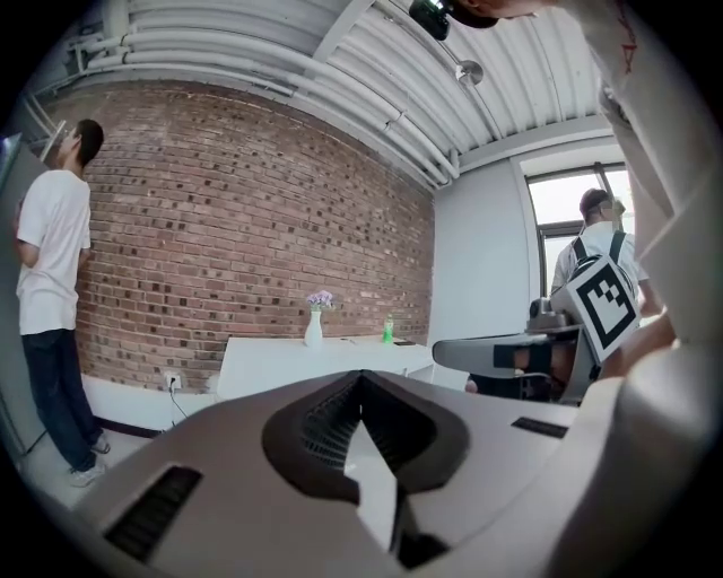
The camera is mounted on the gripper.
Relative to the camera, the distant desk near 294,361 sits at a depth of 0.671 m.
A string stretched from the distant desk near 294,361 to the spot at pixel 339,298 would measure 0.628 m.
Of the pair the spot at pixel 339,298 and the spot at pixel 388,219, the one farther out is the spot at pixel 388,219.
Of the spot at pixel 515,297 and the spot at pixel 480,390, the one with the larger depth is the spot at pixel 515,297.
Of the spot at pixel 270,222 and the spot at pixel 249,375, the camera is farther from the spot at pixel 270,222.
